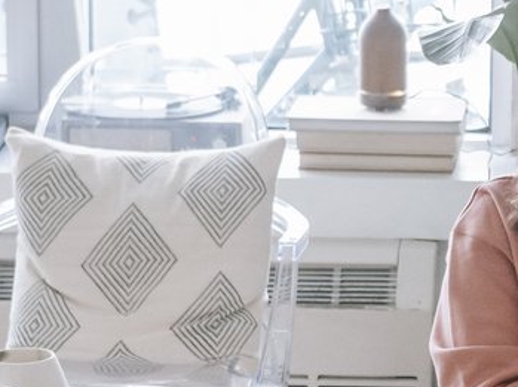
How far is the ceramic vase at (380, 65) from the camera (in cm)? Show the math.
Edges: (383, 8), (383, 111)
Real size ≈ 15.9 cm
Size in pixels = 111 - 8 = 103 px
Focal length ≈ 2950 px
Depth = focal length * real size / size in pixels = 2950 * 15.9 / 103 = 455.4 cm
